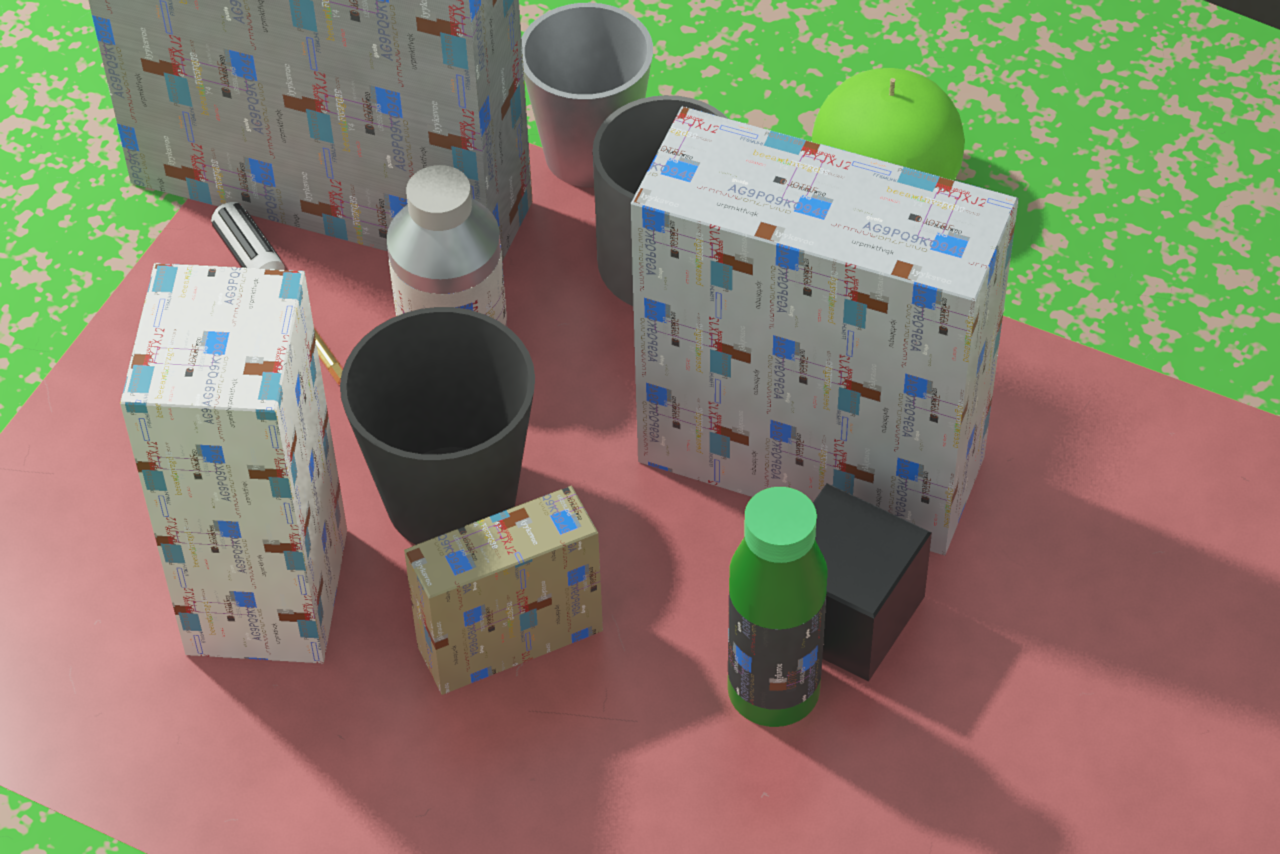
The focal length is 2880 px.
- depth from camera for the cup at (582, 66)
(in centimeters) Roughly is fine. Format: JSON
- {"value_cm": 150}
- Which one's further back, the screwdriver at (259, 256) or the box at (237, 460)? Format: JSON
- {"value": "screwdriver"}
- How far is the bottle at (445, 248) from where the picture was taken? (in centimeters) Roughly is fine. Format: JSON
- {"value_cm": 136}
